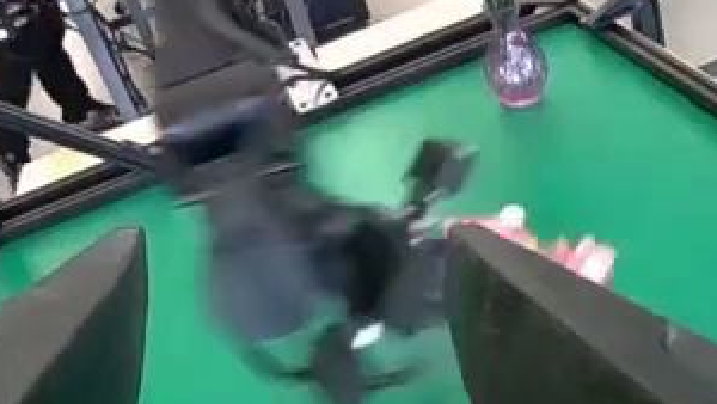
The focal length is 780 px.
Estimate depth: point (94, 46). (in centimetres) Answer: Approximately 208.0 cm
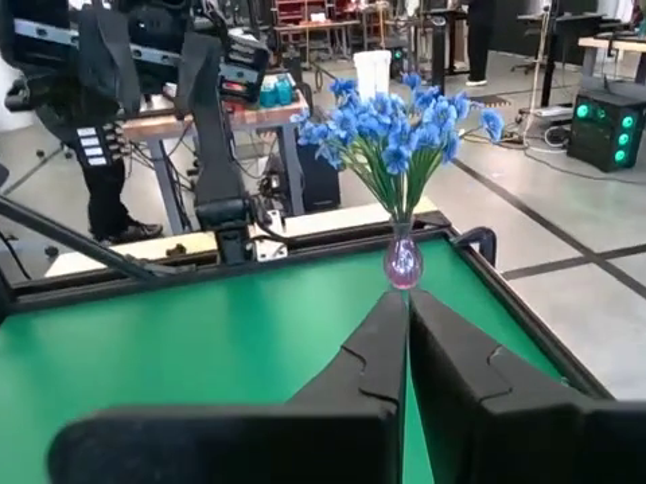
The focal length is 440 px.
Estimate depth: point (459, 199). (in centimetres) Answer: Approximately 281.7 cm
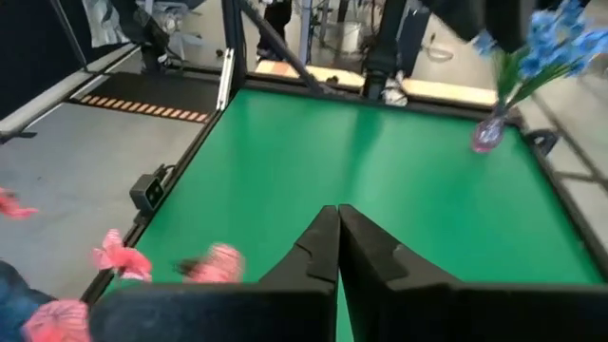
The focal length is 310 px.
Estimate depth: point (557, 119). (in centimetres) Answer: Approximately 237.6 cm
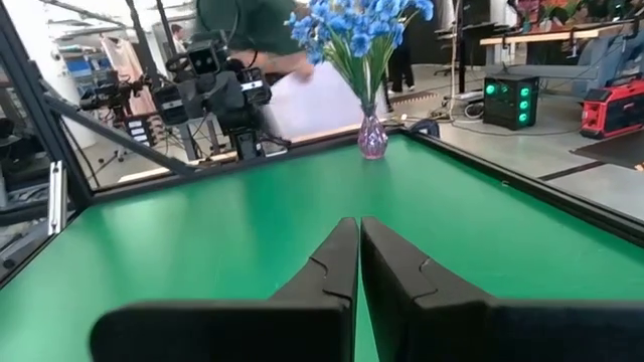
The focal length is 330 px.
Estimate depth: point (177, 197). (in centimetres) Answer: Approximately 62.6 cm
